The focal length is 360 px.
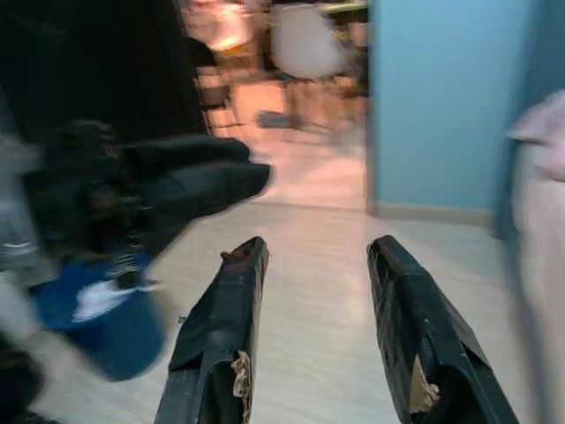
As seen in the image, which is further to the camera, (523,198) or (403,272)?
(523,198)

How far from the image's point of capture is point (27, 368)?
927 mm

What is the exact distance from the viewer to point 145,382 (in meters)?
0.98

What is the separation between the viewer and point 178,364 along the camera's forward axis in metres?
0.06

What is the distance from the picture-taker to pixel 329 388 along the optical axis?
0.89 meters

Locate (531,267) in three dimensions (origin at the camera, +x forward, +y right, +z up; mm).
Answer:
(811, 566, -131)

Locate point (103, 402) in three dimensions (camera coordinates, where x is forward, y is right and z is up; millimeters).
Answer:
(951, -470, -510)

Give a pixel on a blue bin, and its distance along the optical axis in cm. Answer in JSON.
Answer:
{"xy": [101, 309], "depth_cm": 86.8}

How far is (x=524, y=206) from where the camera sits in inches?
35.73

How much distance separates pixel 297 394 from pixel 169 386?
3.054 ft

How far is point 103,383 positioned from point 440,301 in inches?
45.52

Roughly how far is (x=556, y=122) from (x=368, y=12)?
1.980ft

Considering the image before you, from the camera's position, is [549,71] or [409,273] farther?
[549,71]

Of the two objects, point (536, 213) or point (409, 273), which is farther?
point (536, 213)

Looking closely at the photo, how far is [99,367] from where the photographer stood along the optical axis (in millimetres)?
934

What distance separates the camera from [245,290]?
7.3 centimetres

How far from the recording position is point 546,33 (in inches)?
35.32
